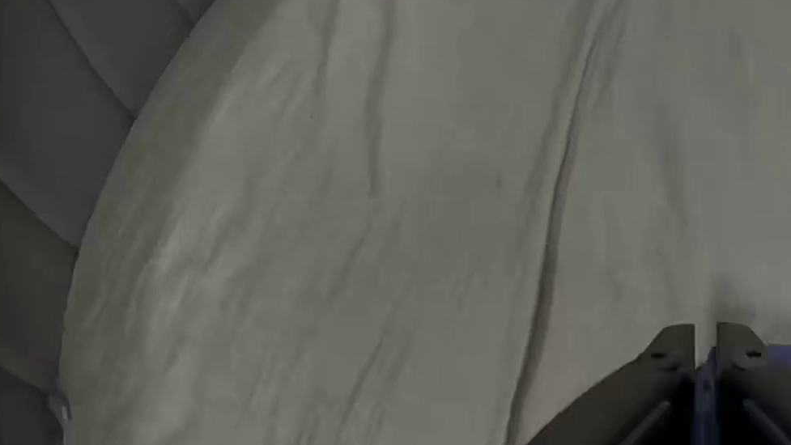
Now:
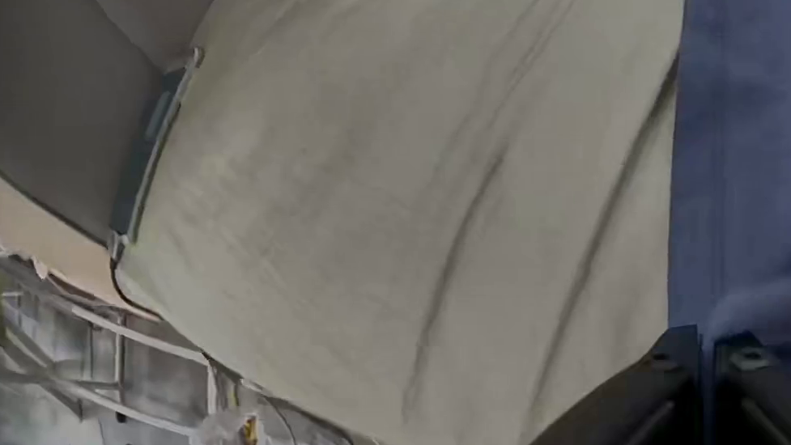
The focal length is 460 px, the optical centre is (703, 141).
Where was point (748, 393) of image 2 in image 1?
on the gripper
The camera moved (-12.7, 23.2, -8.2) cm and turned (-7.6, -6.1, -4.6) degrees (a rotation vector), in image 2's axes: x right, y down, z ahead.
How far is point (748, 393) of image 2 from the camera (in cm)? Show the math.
Match in image 1: it moves with the camera, so can't triangulate
Depth ≈ 7.8 cm
